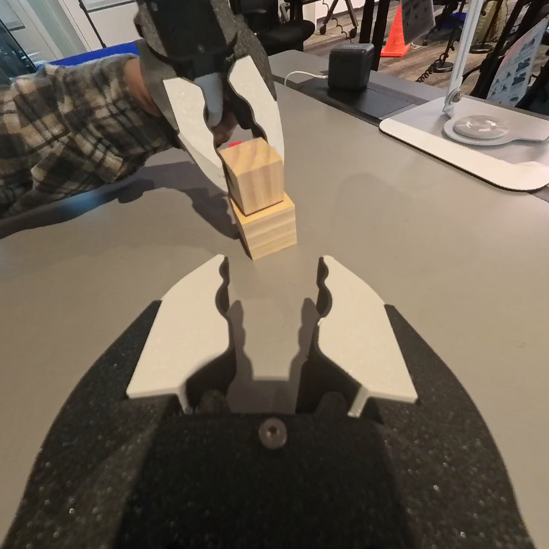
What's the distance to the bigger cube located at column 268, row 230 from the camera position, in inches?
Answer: about 8.4 inches
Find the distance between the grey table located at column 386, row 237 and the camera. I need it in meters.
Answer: about 0.235 meters
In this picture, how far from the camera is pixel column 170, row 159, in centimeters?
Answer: about 39.0 centimeters
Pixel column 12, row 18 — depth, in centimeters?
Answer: about 288.3 centimeters
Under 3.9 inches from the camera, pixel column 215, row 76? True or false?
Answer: false
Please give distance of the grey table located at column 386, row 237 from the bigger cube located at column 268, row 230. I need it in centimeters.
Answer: about 12.2 centimeters
